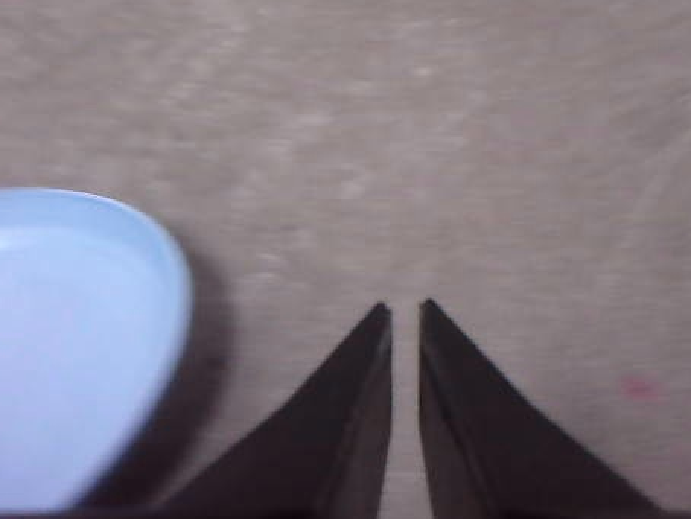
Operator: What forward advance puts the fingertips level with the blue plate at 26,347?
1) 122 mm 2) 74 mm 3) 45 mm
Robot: 1
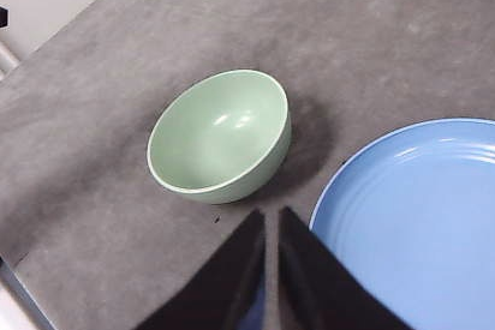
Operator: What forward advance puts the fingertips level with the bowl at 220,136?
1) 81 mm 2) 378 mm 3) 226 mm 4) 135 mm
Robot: 2
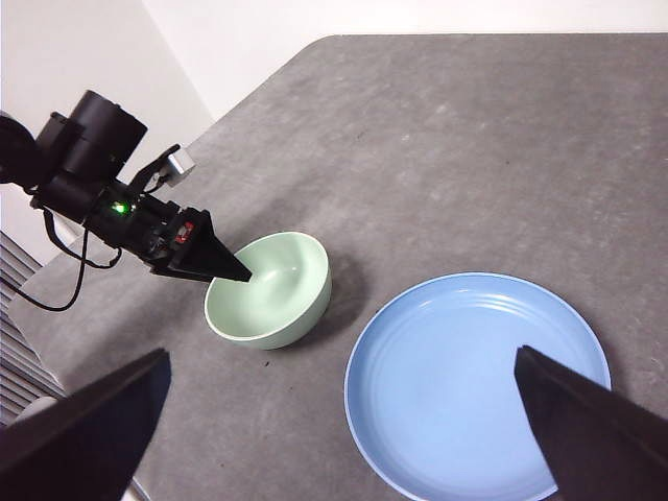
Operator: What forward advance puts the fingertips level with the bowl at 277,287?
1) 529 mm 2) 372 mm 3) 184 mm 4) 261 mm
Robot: 2
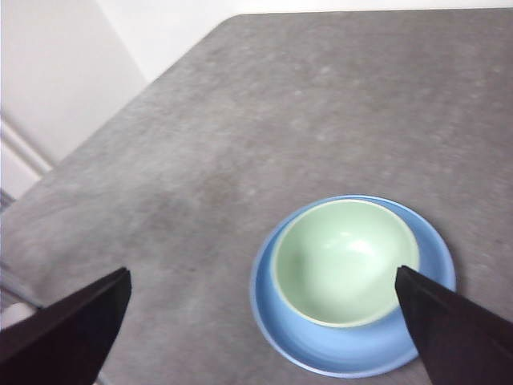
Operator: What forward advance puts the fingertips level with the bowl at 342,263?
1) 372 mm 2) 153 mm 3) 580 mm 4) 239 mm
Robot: 4
